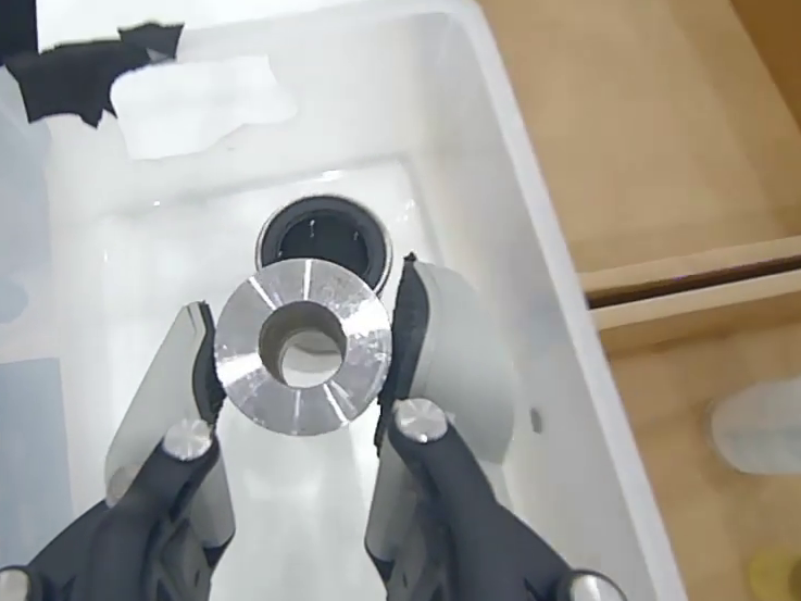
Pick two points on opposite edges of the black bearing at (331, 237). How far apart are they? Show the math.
Physical span ≈ 4.8 cm
Edges: (268, 223), (390, 251)
Span in pixels = √((390 − 268)² + (251 − 223)²) = 125 px
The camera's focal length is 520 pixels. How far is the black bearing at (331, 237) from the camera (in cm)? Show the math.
Depth = focal length × physical span / span in pixels = 520 × 4.8 / 125 = 20.0 cm
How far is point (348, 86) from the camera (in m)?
0.228
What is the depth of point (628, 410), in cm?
24.0
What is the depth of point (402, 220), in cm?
27.4
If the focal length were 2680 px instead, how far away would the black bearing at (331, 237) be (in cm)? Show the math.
Depth = focal length × physical span / span in pixels = 2680 × 4.8 / 125 = 102.9 cm
